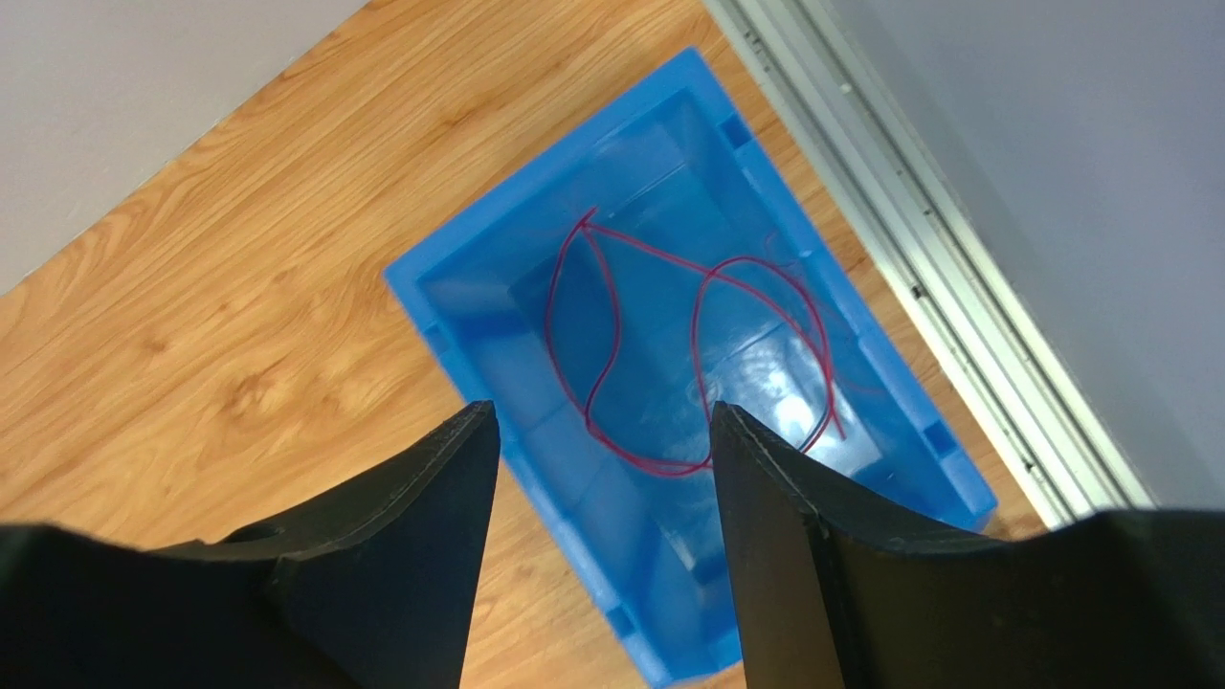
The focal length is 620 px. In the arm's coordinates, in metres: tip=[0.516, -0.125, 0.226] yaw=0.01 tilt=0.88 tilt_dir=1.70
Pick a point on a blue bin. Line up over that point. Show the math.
Blue bin: pixel (700, 218)
Spot straight below the gripper: (657, 367)
Gap right in the picture ≈ 0.024 m
Gap up in the picture ≈ 0.082 m
Picture right, in the arm's axes = (cos(yaw), sin(yaw)) = (cos(0.01), sin(0.01)) = (1.000, 0.010)
Picture up, in the arm's axes = (-sin(yaw), cos(yaw)) = (-0.010, 1.000)
Move = gap right × picture right + gap up × picture up = 0.024 × (1.000, 0.010) + 0.082 × (-0.010, 1.000) = (0.023, 0.082) m
New position = tip + move = (0.516, -0.125) + (0.023, 0.082) = (0.539, -0.043) m
Length of the move = √(0.023² + 0.082²) = 0.085 m
Lined up to begin with (within 0.02 m)? 0.085 ≥ 0.02, so no
